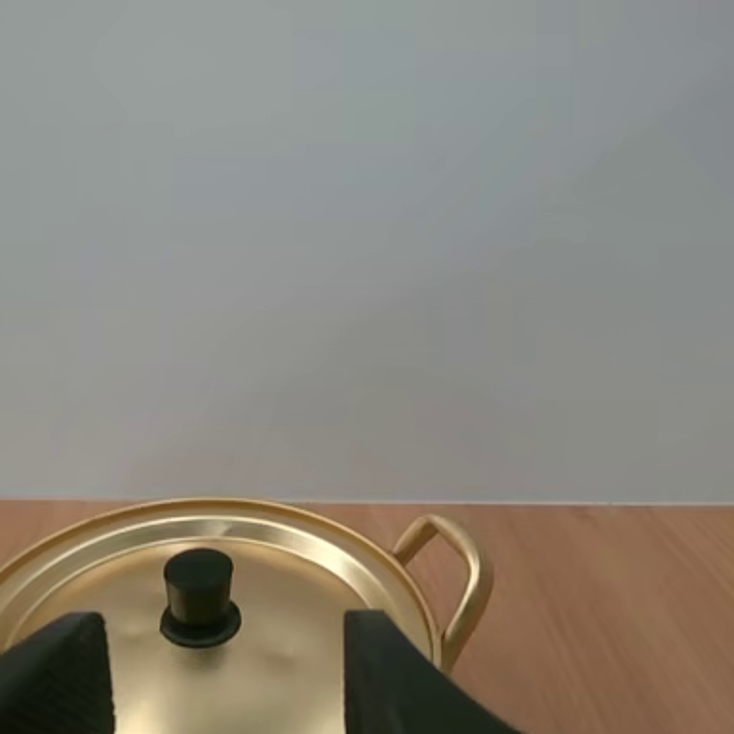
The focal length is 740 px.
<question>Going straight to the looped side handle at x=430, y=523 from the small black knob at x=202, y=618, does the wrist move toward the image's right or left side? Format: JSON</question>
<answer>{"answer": "right"}</answer>
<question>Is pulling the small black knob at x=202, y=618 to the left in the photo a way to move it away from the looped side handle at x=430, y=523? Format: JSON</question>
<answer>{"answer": "yes"}</answer>
